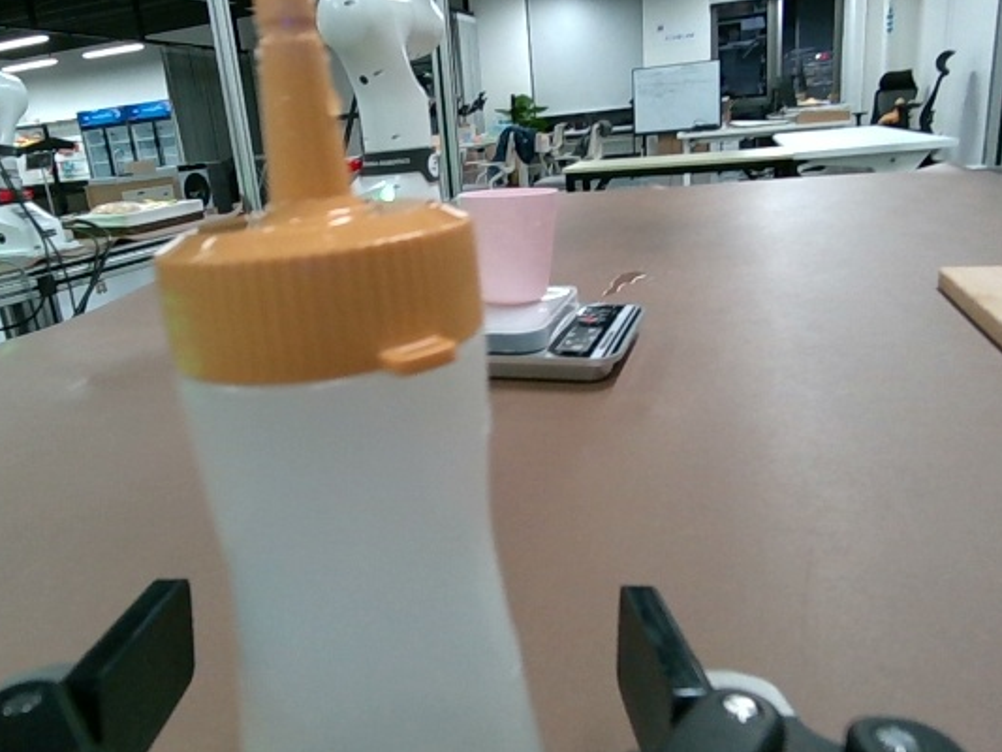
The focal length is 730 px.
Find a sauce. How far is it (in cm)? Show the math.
Position in the image: (352, 501)
Edges: (185, 402), (483, 360)
Size in pixels = sqrt((483 - 185)^2 + (402 - 360)^2) = 301 px
Actual size ≈ 4.6 cm
Depth = focal length * actual size / size in pixels = 730 * 4.6 / 301 = 11.2 cm
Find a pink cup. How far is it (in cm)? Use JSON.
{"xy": [510, 247], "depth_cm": 53.7}
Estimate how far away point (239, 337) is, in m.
0.100
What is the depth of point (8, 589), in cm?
30.9
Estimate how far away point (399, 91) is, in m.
1.104
